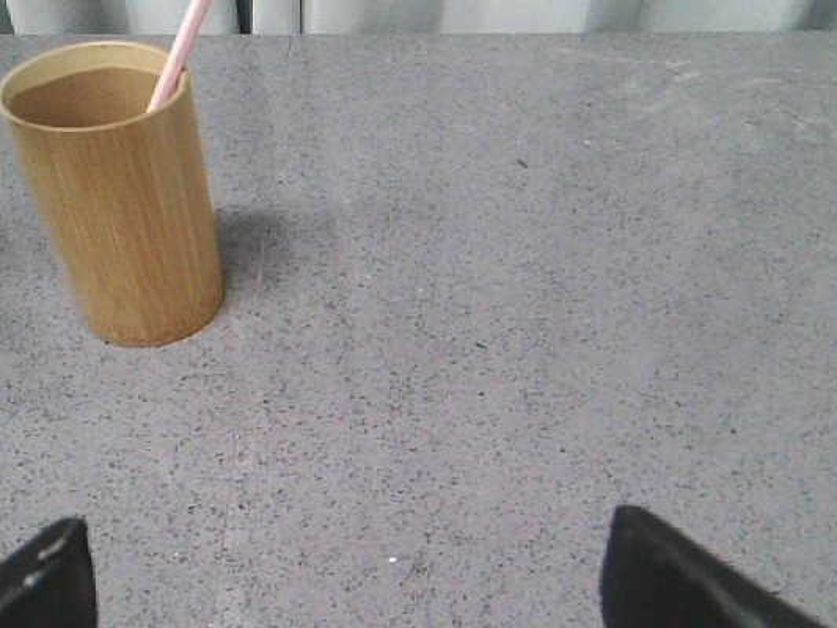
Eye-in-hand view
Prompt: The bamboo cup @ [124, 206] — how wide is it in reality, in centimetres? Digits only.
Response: 7.7

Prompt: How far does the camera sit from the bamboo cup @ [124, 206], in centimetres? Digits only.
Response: 34.0

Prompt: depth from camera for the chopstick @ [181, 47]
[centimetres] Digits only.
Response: 33.6

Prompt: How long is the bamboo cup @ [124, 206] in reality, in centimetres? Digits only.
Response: 14.5

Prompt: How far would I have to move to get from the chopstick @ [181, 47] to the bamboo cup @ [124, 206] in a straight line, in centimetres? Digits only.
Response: 7.2

